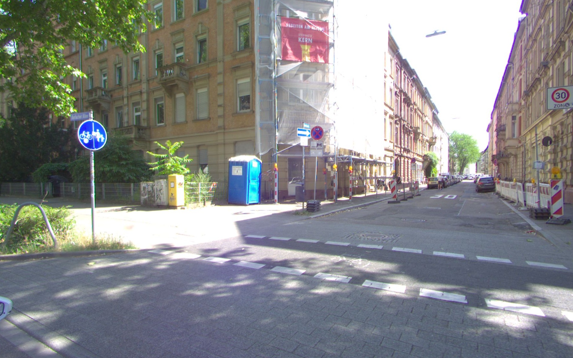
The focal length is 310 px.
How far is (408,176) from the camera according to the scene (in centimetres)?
4257

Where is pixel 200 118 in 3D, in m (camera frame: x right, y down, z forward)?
(-5.92, -4.02, 21.00)

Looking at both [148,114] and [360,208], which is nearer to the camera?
[360,208]

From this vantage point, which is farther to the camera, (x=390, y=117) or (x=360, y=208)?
(x=390, y=117)

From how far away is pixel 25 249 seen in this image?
593 centimetres

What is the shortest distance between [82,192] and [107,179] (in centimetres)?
205

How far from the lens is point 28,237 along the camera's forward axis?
20.5 feet

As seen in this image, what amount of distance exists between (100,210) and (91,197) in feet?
16.2

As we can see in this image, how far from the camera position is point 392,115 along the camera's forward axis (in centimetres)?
3372

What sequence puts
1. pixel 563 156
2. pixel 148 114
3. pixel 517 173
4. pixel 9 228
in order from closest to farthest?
pixel 9 228, pixel 563 156, pixel 148 114, pixel 517 173

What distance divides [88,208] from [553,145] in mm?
26035

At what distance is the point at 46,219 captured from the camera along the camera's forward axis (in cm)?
613

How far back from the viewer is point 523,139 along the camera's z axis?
2996cm

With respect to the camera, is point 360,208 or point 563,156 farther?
point 563,156

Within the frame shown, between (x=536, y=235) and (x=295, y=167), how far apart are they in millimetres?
12141

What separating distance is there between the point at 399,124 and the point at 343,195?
817 inches

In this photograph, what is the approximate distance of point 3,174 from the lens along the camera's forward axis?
23547 millimetres

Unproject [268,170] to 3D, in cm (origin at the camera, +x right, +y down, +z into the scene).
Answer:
(-102, -46, 1757)

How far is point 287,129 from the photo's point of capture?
16693 millimetres

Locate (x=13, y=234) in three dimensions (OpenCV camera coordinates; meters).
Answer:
(-5.76, 1.12, 6.39)

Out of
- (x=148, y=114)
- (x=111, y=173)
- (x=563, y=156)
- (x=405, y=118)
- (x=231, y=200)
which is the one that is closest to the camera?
(x=231, y=200)

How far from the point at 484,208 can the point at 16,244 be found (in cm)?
1744

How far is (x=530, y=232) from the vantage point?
8548 millimetres
